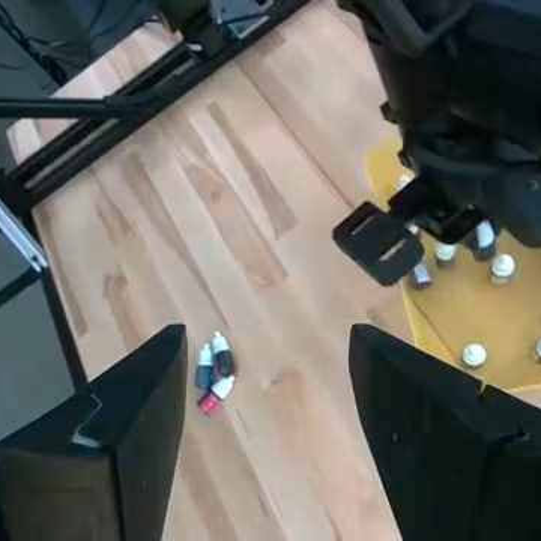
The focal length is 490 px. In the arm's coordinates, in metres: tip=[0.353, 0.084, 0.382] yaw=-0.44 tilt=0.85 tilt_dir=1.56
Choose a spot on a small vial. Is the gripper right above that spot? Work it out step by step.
Small vial: pixel (209, 403)
Spot straight below the gripper: (431, 439)
Offset right in the image ≈ -0.208 m
Offset up in the image ≈ 0.039 m
Image right, in the arm's axes = (cos(yaw), sin(yaw)) = (cos(-0.44), sin(-0.44)) = (0.905, -0.426)
Image up, in the arm's axes = (-sin(yaw), cos(yaw)) = (0.426, 0.905)
Move = offset right × image right + offset up × image up = -0.208 × (0.905, -0.426) + 0.039 × (0.426, 0.905) = (-0.172, 0.124) m
Goal = tip + move = (0.353, 0.084) + (-0.172, 0.124) = (0.181, 0.208) m
Length of the move = √((-0.172)² + 0.124²) = 0.212 m
Lined up (within 0.02 m)? 0.212 ≥ 0.02, so no
